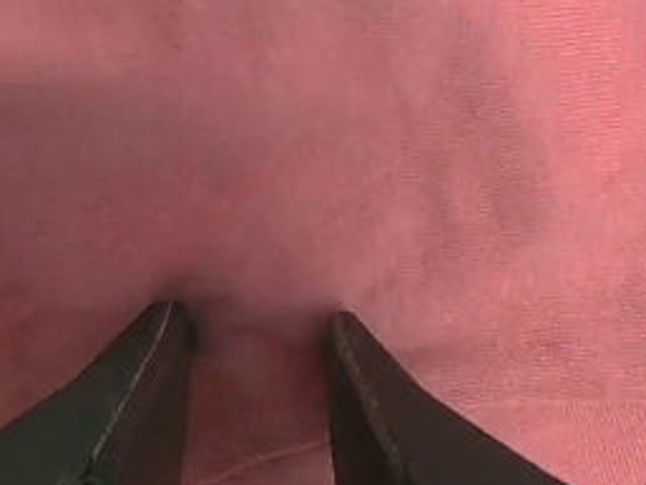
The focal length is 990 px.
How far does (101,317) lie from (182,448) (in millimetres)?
23

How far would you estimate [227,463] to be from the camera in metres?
0.154

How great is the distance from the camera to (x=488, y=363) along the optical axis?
153 millimetres

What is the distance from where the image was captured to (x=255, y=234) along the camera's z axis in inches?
5.71

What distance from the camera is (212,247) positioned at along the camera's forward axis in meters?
0.146

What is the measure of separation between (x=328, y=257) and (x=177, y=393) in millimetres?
31

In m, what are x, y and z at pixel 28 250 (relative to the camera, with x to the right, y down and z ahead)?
(-0.043, 0.001, 0.141)

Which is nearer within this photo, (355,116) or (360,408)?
(360,408)

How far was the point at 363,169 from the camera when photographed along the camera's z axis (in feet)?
0.466

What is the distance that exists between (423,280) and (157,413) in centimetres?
5.2

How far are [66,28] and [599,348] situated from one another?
9.1cm

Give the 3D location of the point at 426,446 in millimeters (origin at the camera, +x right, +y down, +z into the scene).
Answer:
(9, 19, 93)

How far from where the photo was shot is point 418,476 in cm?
8.5

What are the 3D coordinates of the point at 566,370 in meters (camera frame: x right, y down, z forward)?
(0.037, 0.020, 0.154)

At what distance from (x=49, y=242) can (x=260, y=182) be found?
0.032m

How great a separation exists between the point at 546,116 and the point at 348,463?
2.34 inches

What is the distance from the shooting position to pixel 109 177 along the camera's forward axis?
0.138 metres

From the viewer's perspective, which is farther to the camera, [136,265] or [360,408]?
[136,265]

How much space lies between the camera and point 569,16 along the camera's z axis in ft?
0.441

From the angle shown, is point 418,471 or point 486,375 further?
point 486,375

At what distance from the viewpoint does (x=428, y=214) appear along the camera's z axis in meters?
0.145
